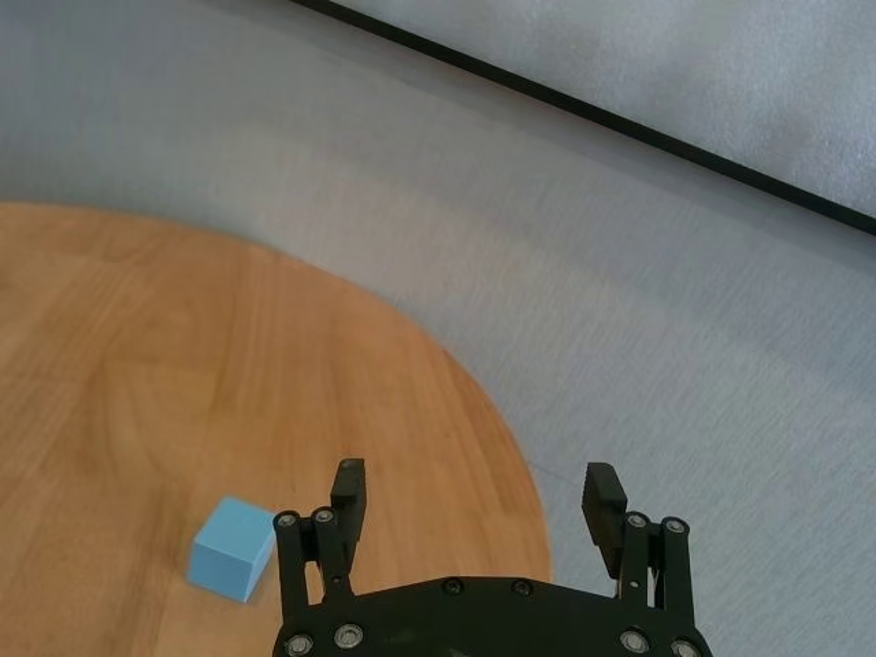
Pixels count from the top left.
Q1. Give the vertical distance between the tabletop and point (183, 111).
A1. Its height is 10.2 cm.

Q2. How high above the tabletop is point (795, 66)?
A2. Its height is 32.2 cm.

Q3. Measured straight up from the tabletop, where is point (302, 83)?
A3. It's 17.2 cm up.

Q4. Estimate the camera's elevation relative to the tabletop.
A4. It's 25.2 cm up.

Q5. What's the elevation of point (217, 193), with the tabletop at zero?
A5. Its height is 3.2 cm.

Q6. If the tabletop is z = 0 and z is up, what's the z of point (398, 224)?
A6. It's 8.0 cm up.

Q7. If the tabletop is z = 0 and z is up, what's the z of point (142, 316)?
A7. Its height is 0.0 cm.

